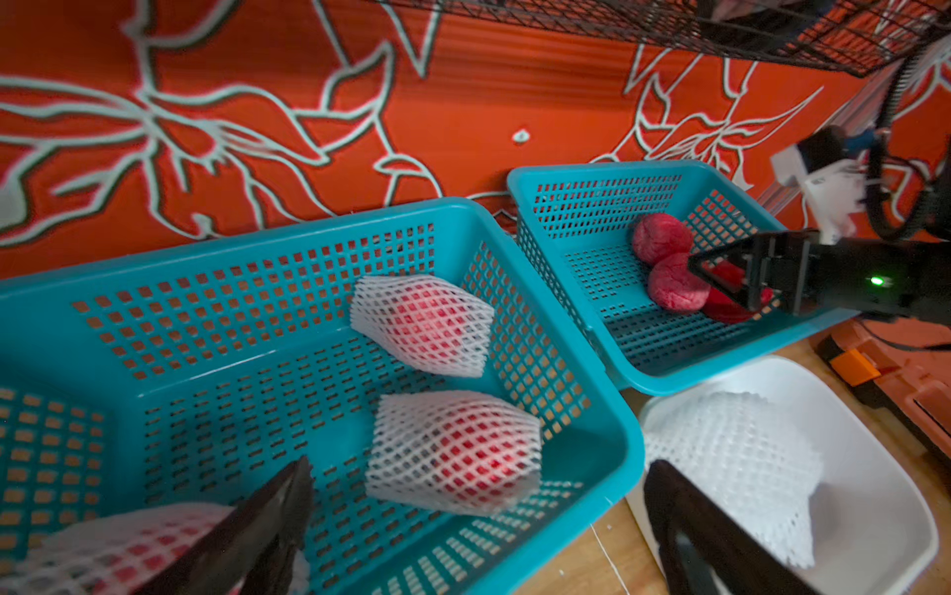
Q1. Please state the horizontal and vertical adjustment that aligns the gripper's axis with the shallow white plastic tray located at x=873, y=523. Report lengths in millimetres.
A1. right: 355 millimetres, then down: 227 millimetres

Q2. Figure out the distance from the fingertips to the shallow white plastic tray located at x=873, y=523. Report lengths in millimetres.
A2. 437 millimetres

